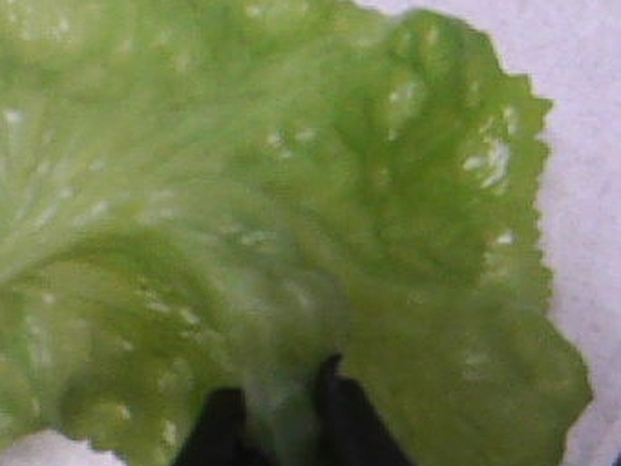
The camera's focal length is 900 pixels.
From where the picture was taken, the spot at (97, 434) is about 13.6 centimeters away.
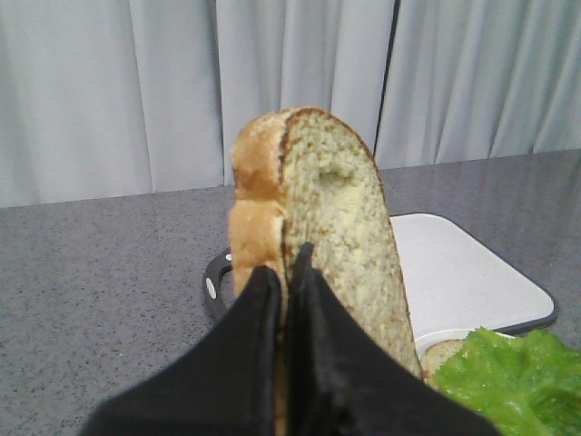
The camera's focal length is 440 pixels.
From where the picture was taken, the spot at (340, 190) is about 16.6 centimeters away.
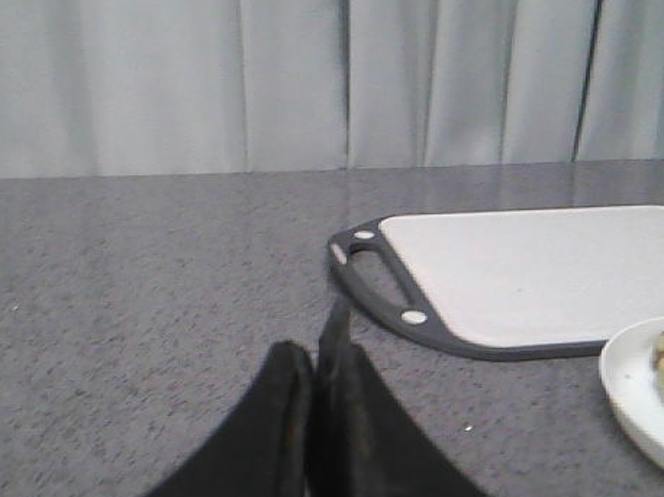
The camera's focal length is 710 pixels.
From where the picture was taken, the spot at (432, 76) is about 79.6 centimeters away.
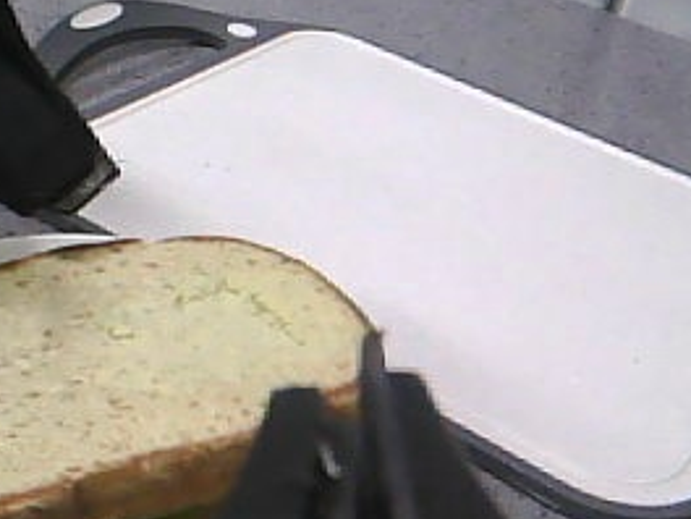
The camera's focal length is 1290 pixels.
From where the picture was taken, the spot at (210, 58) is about 64.8 centimeters away.
